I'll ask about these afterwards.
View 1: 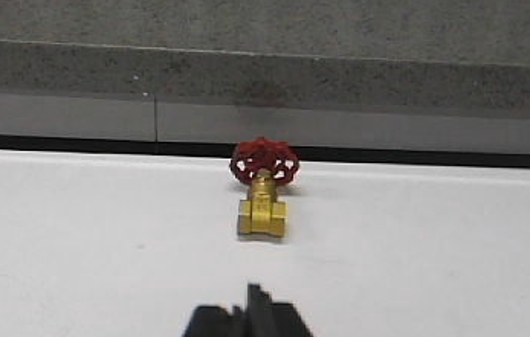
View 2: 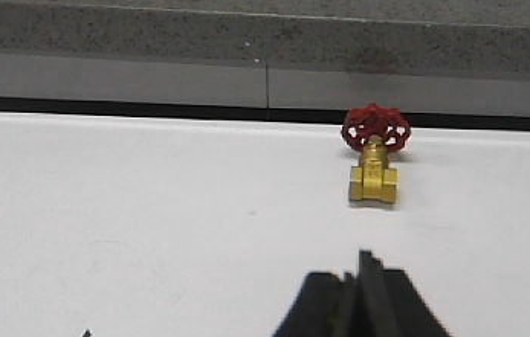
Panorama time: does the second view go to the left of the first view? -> yes
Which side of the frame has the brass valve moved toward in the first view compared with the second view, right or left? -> left
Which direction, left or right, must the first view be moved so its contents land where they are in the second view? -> right
